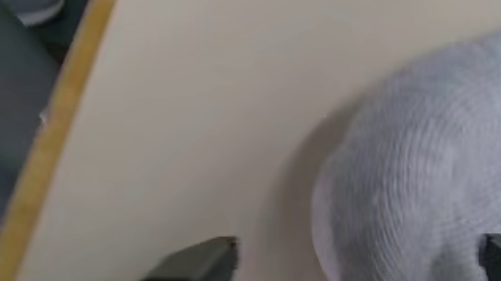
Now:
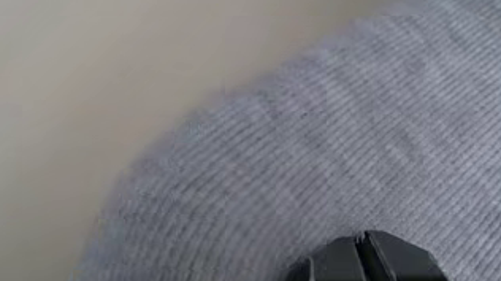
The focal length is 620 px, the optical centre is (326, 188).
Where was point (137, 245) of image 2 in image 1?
[382, 118]
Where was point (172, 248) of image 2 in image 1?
[402, 125]
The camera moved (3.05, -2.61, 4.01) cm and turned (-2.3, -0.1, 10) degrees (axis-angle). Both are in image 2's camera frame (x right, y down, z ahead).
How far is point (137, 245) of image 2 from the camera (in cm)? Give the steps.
Match in image 1: (382, 118)
Lens distortion: small
With the camera's turn undone = (382, 118) rotated by (2.3, 0.1, -10) degrees = (368, 84)
Disparity in x = 368 - 137 = 231 px
Pixels from centre = 368 - 326 = 42 px
Depth = (focal length · move right - pixels from centre · move ahead) / disparity = (620 · 3.05 - 42 · 4.01) / 231 = (1891 - 168.42) / 231 = 1722.58 / 231 = 7.5 cm
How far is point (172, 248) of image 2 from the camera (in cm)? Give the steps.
Match in image 1: (402, 125)
Lens distortion: small
With the camera's turn undone = (402, 125) rotated by (2.3, 0.1, -10) degrees = (389, 87)
Disparity in x = 389 - 172 = 217 px
Pixels from centre = 389 - 326 = 63 px
Depth = (focal length · move right - pixels from centre · move ahead) / disparity = (620 · 3.05 - 63 · 4.01) / 217 = (1891 - 252.63) / 217 = 1638.37 / 217 = 7.6 cm
